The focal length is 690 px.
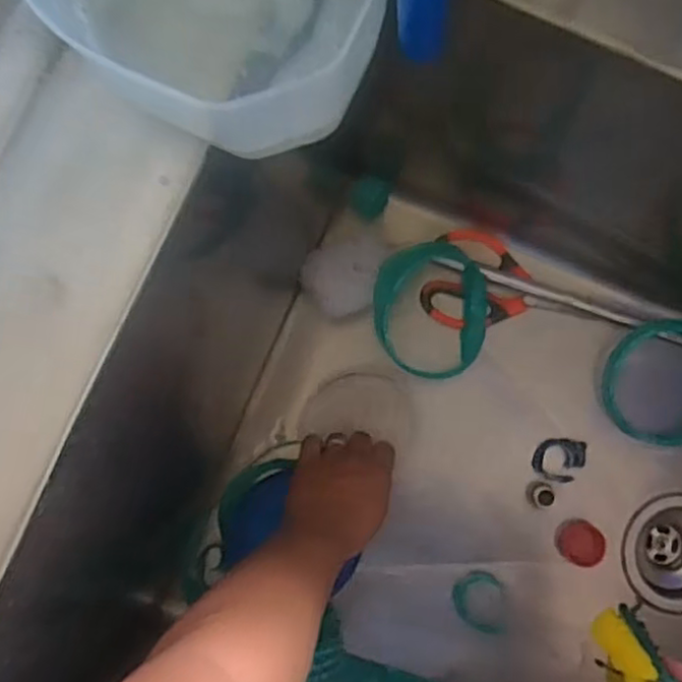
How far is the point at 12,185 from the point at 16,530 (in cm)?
14.3

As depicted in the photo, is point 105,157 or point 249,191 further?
point 249,191

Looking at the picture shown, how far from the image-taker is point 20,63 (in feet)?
1.048

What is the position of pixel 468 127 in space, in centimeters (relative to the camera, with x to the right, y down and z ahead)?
(12.2, -20.2, 63.2)

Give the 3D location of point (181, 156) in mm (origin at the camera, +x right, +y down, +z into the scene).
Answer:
(-67, -81, 312)

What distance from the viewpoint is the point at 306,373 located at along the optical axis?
695mm

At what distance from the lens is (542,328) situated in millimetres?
679

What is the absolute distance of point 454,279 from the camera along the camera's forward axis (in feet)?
2.234

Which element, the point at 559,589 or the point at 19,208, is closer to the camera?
the point at 19,208

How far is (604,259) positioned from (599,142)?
0.401 feet

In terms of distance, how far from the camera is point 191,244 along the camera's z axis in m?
0.650

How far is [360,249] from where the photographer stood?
0.632 metres

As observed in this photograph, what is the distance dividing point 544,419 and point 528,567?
208 millimetres

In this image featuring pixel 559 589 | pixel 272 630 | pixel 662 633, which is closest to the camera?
pixel 272 630

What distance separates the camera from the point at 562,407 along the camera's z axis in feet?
2.214

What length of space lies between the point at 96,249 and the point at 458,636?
641mm

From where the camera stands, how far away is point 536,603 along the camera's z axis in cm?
77.7

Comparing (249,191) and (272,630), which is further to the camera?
(249,191)

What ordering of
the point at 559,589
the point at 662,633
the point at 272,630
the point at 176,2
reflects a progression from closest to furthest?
the point at 176,2 → the point at 272,630 → the point at 662,633 → the point at 559,589

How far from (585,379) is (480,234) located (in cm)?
18.4

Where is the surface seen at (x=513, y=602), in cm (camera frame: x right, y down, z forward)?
(20.3, 29.9, 78.7)

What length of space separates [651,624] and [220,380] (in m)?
0.484

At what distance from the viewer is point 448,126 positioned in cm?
63.8
